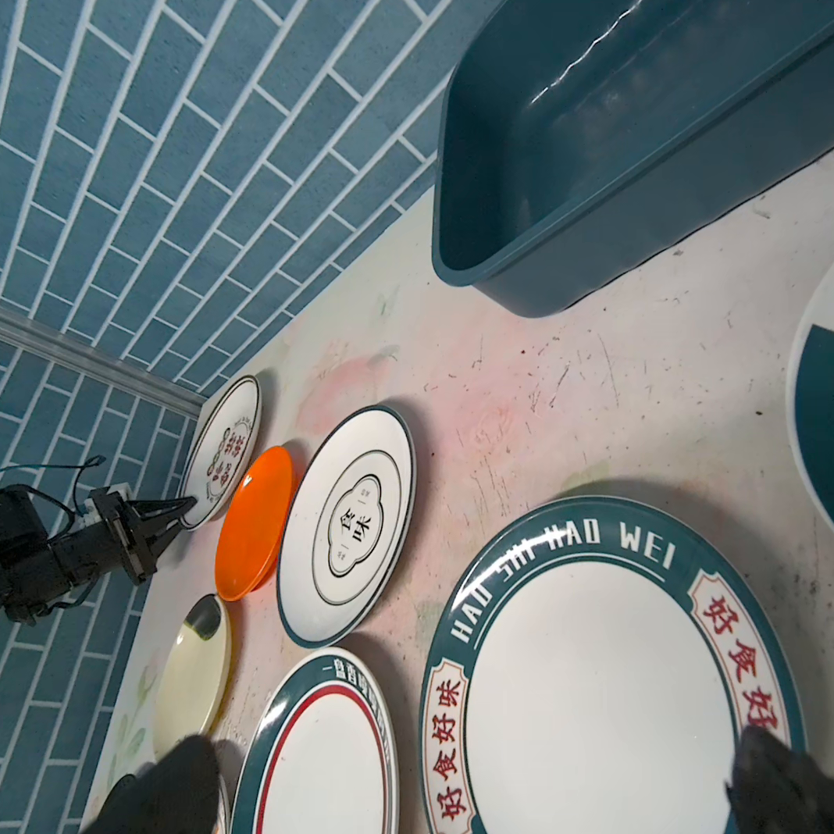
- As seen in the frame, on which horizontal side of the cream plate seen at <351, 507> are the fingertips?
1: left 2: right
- 2
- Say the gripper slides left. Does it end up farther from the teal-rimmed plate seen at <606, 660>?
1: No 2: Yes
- 2
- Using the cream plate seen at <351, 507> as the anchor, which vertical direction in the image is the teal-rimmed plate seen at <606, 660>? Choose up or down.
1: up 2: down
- 2
